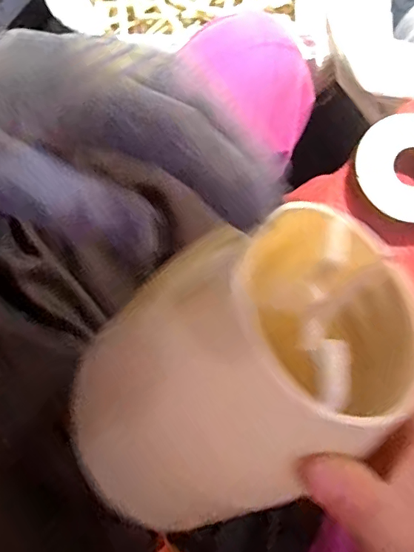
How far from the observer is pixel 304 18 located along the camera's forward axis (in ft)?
1.53

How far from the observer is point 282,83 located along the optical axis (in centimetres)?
39.6

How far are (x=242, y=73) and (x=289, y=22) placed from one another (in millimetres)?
126

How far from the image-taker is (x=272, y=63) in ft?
1.25

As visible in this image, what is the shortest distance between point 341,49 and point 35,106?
1.377ft

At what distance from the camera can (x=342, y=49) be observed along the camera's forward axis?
48.1cm

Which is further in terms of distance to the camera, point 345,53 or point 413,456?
point 345,53

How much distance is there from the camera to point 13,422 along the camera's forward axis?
0.35 meters

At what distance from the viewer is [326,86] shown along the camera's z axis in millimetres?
592

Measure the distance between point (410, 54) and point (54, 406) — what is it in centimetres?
48.0

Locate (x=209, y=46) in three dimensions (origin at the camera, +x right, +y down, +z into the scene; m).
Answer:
(0.002, -0.192, 0.384)

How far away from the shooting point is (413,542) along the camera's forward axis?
22.8 cm

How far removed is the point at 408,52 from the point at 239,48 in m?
0.24

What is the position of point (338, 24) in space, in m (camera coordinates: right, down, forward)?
(0.142, -0.272, 0.481)

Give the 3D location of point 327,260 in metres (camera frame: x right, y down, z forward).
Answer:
(0.058, -0.009, 0.235)

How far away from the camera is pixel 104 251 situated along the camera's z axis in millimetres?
418

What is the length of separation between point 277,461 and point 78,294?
0.834 ft

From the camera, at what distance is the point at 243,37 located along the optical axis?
376 mm

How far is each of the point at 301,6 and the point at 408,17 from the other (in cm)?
14.1
